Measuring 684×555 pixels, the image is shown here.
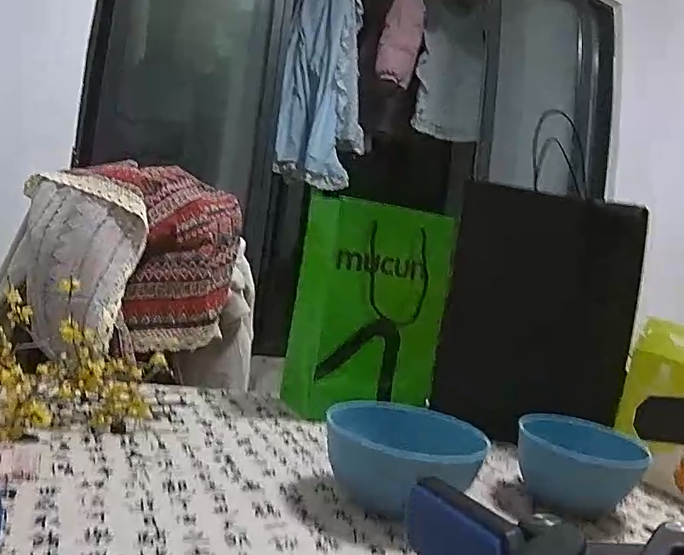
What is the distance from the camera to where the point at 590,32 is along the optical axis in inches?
115.33

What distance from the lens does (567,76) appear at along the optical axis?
2917mm

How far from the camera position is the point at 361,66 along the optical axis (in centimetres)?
308.8

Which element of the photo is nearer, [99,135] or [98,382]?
[98,382]

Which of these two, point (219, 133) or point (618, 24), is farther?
point (618, 24)

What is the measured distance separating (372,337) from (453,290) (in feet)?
0.428

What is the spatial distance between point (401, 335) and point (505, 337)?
143 millimetres

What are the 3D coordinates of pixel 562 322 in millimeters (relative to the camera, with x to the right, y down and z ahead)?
(295, 54, 810)

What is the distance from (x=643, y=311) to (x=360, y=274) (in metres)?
2.725

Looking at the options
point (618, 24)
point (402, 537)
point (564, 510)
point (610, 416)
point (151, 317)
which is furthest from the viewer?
point (618, 24)

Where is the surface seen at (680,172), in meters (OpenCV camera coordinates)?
(1.762, -0.554, 2.914)

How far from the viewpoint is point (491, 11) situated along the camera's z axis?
8.827 ft

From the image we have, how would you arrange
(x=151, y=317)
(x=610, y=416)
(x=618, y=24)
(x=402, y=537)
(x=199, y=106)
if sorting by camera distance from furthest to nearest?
(x=618, y=24) > (x=199, y=106) > (x=151, y=317) > (x=610, y=416) > (x=402, y=537)

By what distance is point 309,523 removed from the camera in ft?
1.624

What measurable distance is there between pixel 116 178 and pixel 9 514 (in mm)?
975

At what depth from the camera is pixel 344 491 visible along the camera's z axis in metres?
0.579

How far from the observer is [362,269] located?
788mm

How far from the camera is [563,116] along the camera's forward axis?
2.933 m

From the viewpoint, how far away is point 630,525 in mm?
591

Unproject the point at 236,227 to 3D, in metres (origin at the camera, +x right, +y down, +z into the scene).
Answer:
(-0.230, -0.112, 1.395)

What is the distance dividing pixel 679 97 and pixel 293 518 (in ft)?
10.764

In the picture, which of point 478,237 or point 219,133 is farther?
point 219,133

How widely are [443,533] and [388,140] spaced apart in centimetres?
329.9
